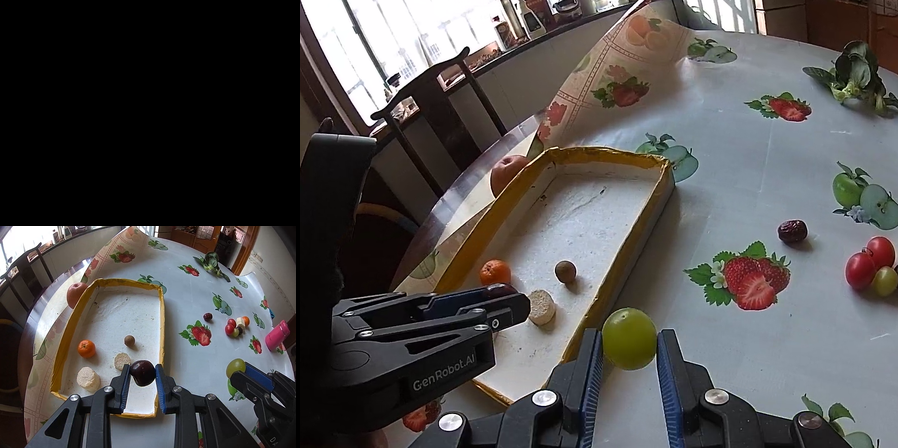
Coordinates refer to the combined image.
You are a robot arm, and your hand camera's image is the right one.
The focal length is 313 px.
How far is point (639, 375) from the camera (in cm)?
23.7
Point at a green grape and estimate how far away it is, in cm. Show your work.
Location: (630, 338)
Endpoints: (629, 307), (629, 370)
Size in pixels = 370 - 307 = 63 px
Physical size ~ 2.6 cm
Depth = focal length * physical size / size in pixels = 313 * 2.6 / 63 = 12.9 cm
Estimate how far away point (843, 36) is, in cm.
121.7
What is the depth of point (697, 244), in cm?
30.3
